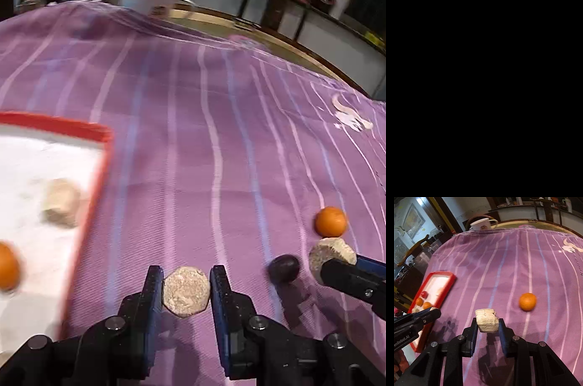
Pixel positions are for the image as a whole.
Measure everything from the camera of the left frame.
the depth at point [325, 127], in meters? 0.373 m
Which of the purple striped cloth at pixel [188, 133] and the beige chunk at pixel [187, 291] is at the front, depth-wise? the beige chunk
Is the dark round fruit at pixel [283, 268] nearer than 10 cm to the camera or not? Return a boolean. false
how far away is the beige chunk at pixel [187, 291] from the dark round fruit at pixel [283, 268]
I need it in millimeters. 116 mm
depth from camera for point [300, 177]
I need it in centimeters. 28.2 cm
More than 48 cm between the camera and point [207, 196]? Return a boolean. false
